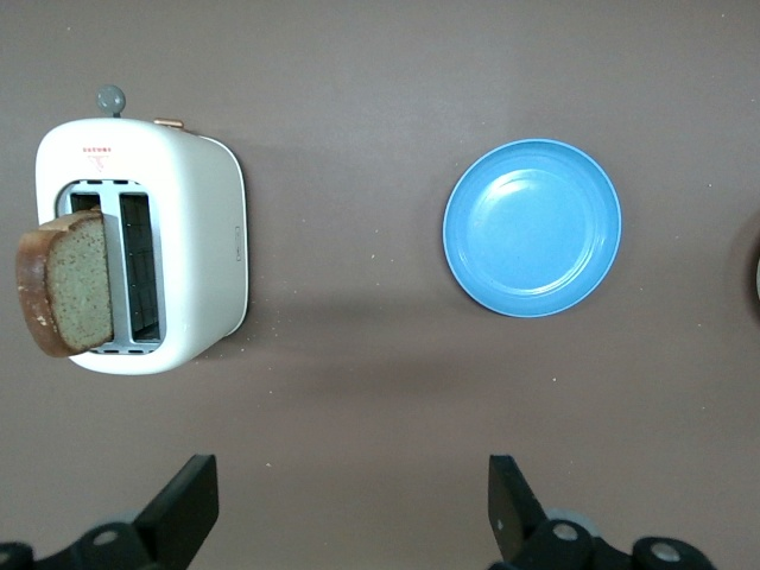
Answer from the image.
Prompt: Could a small leftward step, from the camera's view, help line the gripper up with the toaster?
Response: yes

Prompt: To separate the toaster from the gripper, is it good advice to move the toaster toward the camera image's right?
Response: no

